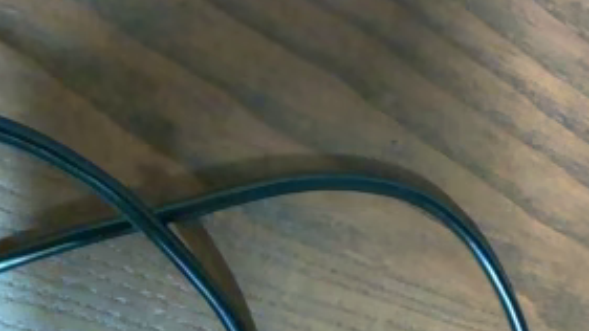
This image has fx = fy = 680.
Kindly provide the distance between the spot at (x=40, y=99) and the spot at (x=105, y=32). I need it in meters. Answer: Approximately 0.018 m.
distance from camera to the spot at (x=300, y=19) (meters)? Answer: Approximately 0.149 m.
Which one is more in the foreground, the spot at (x=131, y=135) or the spot at (x=566, y=218)? Answer: The spot at (x=131, y=135).
